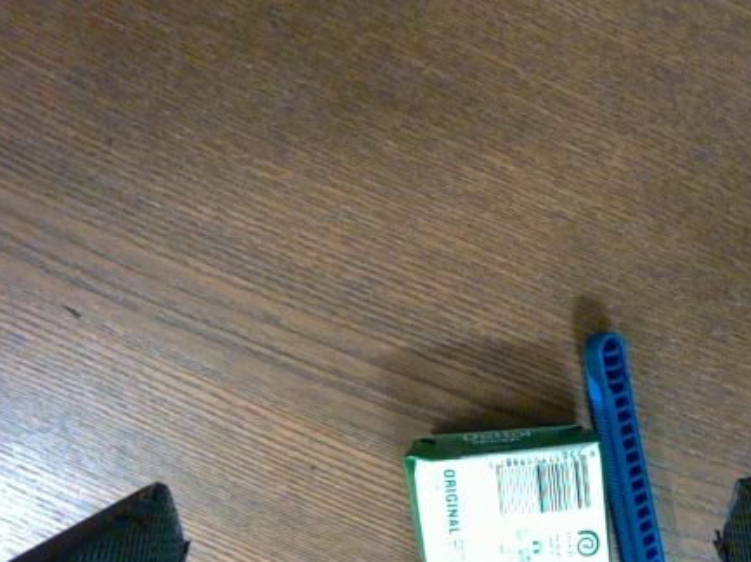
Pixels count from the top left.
- Is the green-and-white Dettol carton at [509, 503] on the left or right of the gripper as seen in the photo?
- right
- Determine if the end effector, advanced 64 mm along its pointing direction, would still be short of the green-and-white Dettol carton. True or false?
- false
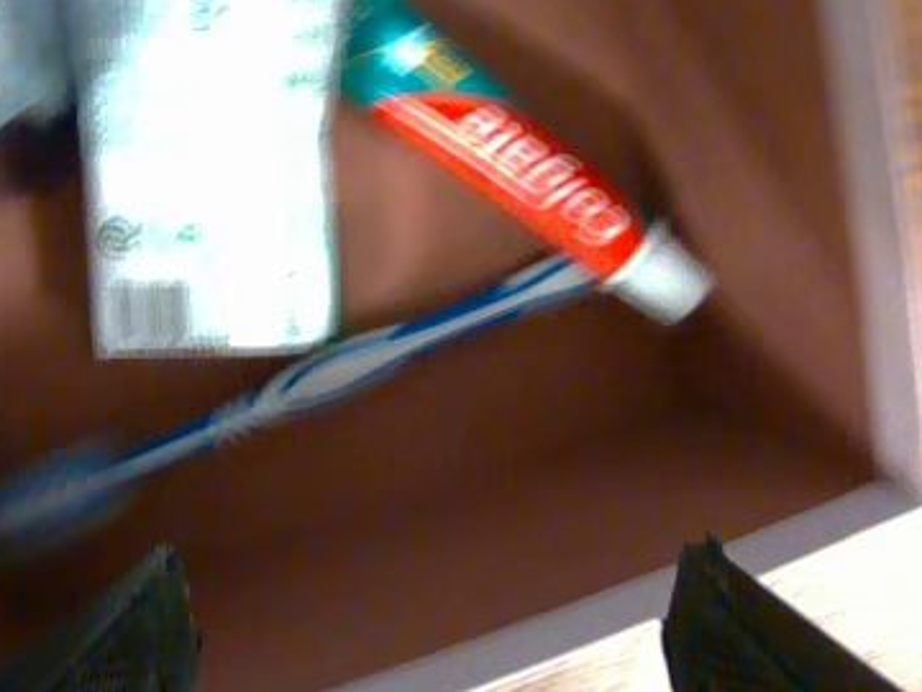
- Is the toothbrush at [62, 498] on the left or right of the gripper as seen in the photo?
- left
- Determine if the end effector, advanced 200 mm along its pointing direction, would still be short of the toothbrush at [62, 498]. True or false?
- false
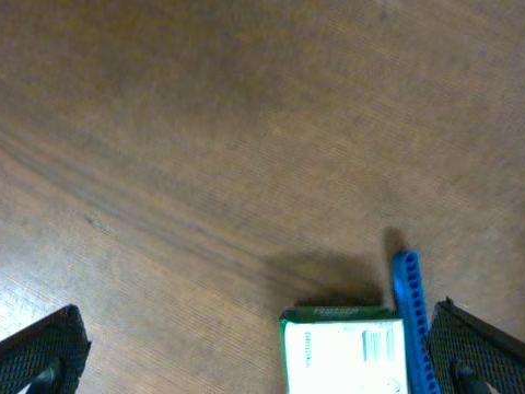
- Is the green-and-white Dettol carton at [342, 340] on the left or right of the gripper as seen in the photo?
- right
- Determine if the end effector, advanced 20 mm along its pointing direction, would still be short of the green-and-white Dettol carton. True or false?
- true
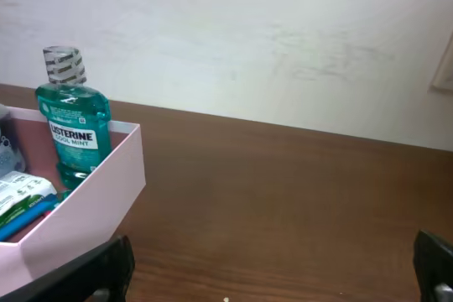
- Is the mouthwash bottle on the left or right of the gripper as seen in the photo?
- left
- Determine if the end effector, advanced 400 mm along its pointing direction, would still be short of the mouthwash bottle. True or false?
- false
